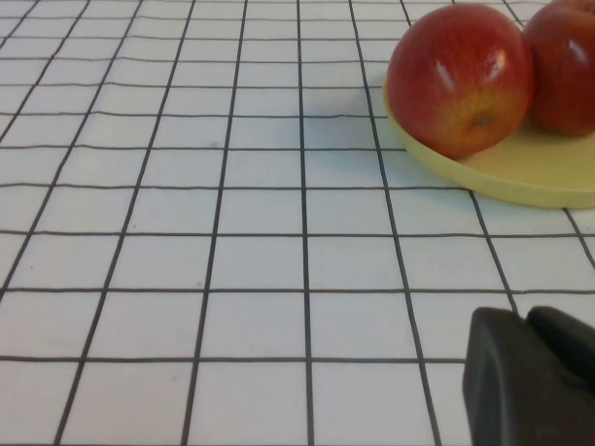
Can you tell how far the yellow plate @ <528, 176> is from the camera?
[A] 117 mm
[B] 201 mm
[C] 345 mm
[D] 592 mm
[C]
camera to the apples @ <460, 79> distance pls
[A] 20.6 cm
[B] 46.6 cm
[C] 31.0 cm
[C]
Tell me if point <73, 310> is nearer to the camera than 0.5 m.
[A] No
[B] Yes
[B]
